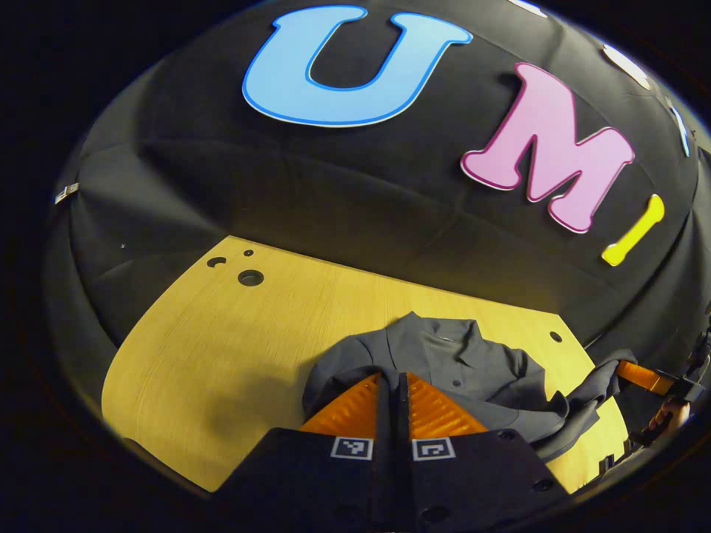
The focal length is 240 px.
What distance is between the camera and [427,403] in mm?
94

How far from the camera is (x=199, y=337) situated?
310 millimetres

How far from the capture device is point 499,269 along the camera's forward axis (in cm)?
45.9

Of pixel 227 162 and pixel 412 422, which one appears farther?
pixel 227 162

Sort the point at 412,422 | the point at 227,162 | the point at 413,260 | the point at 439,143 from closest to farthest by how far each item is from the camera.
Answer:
the point at 412,422 → the point at 439,143 → the point at 227,162 → the point at 413,260

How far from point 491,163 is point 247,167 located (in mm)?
412

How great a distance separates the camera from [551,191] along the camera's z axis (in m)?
0.29

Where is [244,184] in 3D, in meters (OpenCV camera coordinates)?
(-0.220, -0.177, 0.398)

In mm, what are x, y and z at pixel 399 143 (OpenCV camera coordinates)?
(56, -202, 295)

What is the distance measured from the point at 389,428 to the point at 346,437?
0.081ft

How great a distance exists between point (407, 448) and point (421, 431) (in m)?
0.01

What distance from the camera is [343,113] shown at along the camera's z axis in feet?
0.86

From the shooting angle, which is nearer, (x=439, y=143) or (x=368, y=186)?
(x=439, y=143)

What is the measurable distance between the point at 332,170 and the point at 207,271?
35.0 centimetres

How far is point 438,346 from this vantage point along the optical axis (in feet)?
1.31

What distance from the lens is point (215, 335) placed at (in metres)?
0.32

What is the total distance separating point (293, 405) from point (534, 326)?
0.64 meters

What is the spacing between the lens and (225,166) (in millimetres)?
367

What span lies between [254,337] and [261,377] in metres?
0.08

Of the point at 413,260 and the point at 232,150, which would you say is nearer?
the point at 232,150

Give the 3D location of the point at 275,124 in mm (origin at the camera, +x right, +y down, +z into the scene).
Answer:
(-139, -253, 299)

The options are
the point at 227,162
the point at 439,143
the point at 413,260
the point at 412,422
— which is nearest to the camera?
the point at 412,422

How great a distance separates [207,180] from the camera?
392mm
